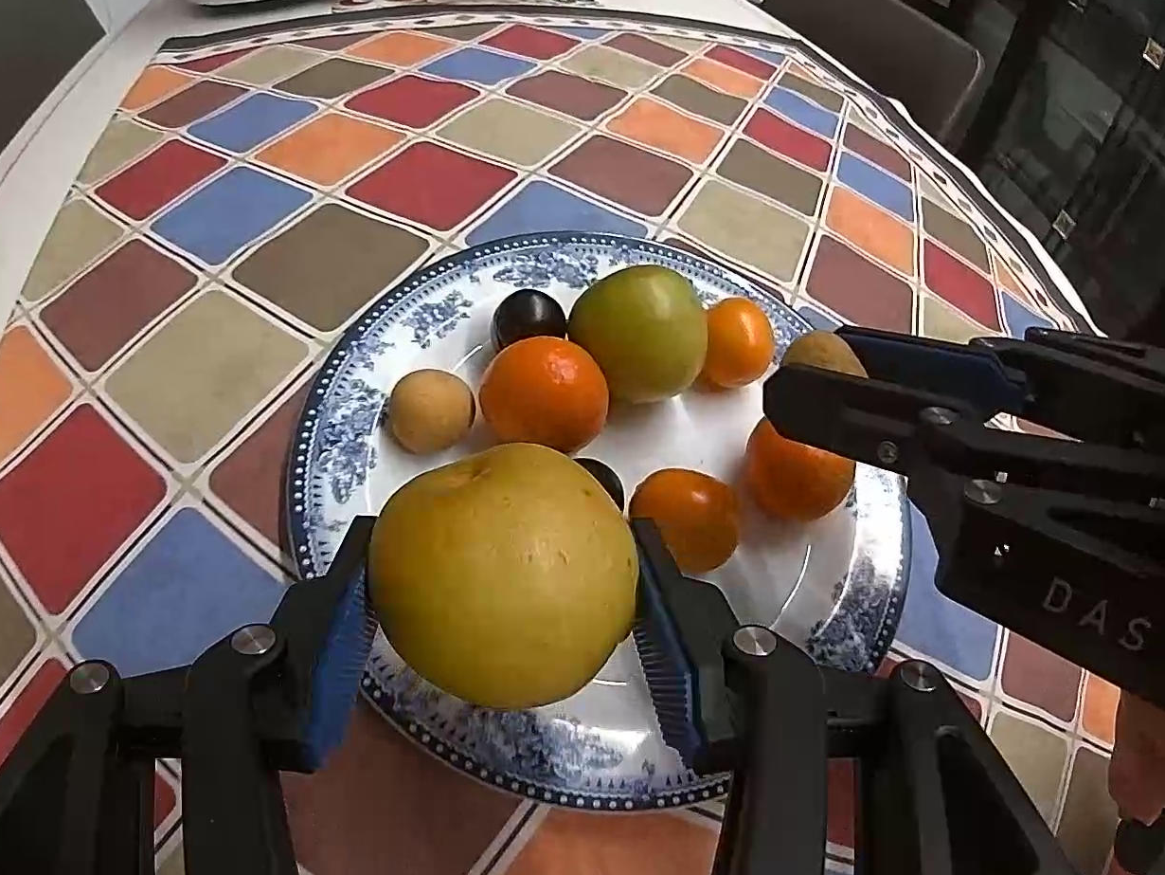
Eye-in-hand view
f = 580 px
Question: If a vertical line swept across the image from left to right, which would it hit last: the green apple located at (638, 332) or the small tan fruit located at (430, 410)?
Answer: the green apple

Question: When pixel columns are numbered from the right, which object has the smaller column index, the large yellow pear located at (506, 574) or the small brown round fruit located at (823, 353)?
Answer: the small brown round fruit

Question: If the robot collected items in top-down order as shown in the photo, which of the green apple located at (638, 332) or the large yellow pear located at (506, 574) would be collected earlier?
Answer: the green apple

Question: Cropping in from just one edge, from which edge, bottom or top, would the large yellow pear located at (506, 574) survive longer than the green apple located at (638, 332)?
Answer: top

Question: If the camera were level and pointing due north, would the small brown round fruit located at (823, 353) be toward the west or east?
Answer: east

